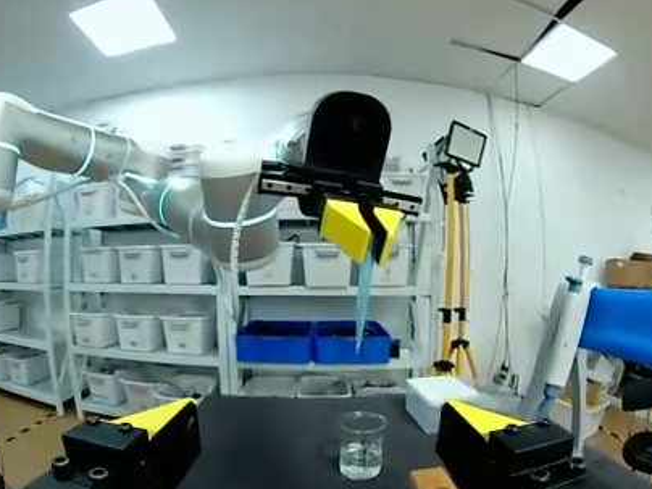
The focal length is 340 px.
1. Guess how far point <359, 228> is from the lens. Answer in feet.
0.6 feet
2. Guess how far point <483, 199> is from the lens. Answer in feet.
8.2 feet
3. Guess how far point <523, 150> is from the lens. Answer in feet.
8.5 feet
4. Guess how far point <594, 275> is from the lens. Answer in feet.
8.2 feet
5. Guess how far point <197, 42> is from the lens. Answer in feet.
6.6 feet
